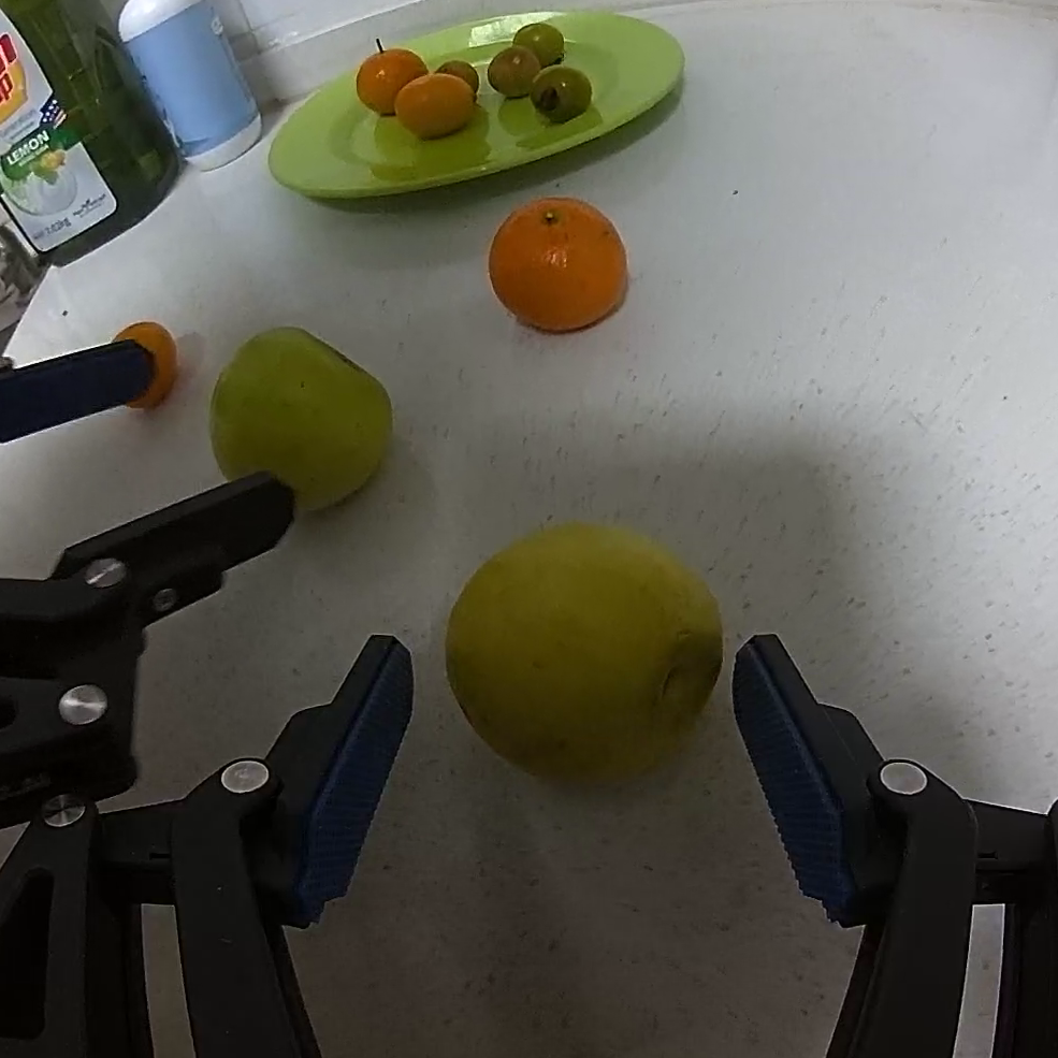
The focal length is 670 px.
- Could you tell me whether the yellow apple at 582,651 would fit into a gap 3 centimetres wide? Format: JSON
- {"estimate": false}
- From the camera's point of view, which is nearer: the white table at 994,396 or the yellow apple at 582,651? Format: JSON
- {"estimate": "yellow apple"}
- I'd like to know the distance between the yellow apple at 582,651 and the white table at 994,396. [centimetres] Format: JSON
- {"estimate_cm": 14.9}
